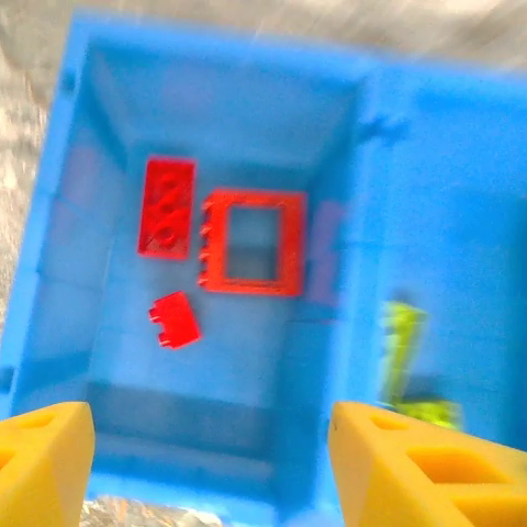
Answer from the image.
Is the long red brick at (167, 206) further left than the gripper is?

Yep.

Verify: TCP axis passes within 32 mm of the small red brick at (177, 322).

Nope.

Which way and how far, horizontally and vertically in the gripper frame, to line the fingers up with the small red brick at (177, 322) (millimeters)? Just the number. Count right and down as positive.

[-19, 71]

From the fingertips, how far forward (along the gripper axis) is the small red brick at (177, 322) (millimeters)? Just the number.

150

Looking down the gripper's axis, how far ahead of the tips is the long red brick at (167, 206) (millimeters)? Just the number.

197

